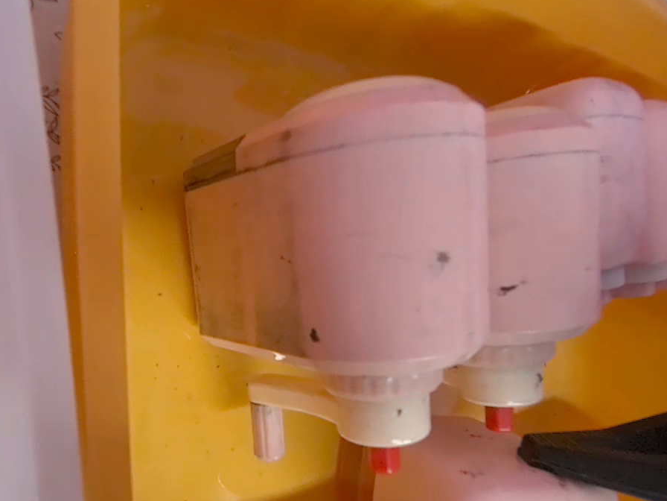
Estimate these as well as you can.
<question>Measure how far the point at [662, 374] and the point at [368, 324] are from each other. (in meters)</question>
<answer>0.304 m.</answer>
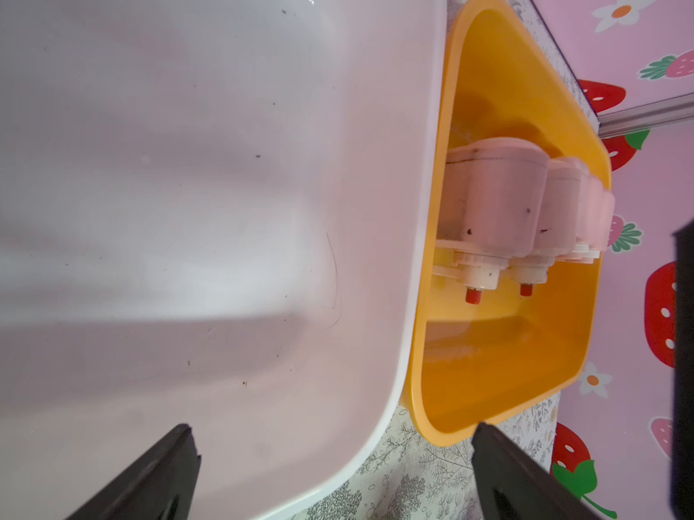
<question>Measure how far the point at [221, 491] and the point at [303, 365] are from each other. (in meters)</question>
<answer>0.081 m.</answer>
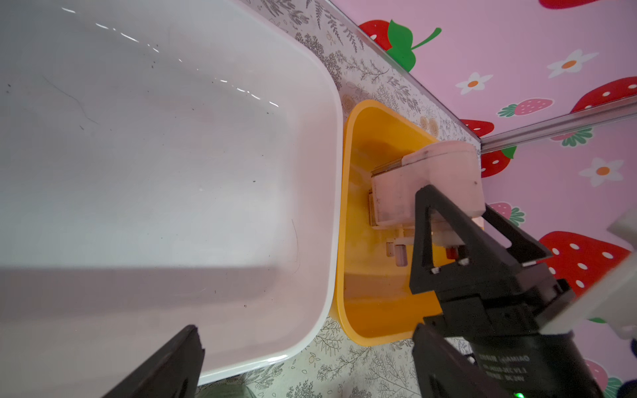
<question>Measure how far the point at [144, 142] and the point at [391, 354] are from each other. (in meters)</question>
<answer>0.404 m.</answer>
